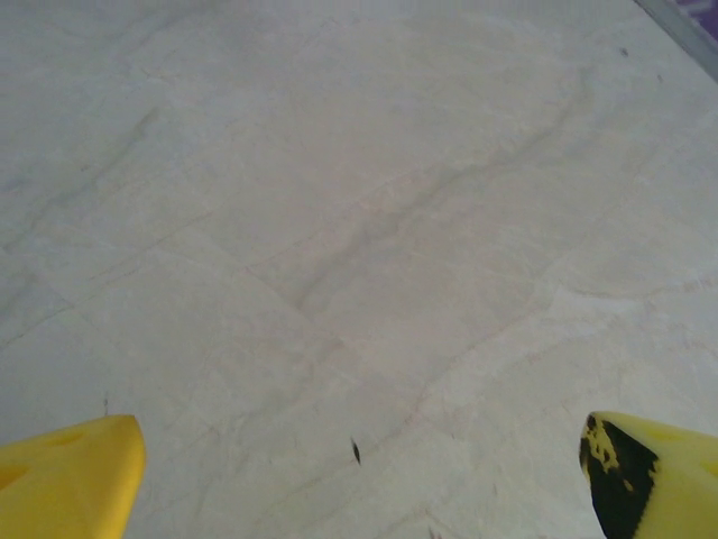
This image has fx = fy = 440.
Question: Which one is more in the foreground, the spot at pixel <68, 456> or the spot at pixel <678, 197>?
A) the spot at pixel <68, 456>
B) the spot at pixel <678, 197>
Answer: A

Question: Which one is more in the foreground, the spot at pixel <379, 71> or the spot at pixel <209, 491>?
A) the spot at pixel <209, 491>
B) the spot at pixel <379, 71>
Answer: A

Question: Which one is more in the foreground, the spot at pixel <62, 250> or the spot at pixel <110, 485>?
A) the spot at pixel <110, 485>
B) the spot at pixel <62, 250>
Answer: A

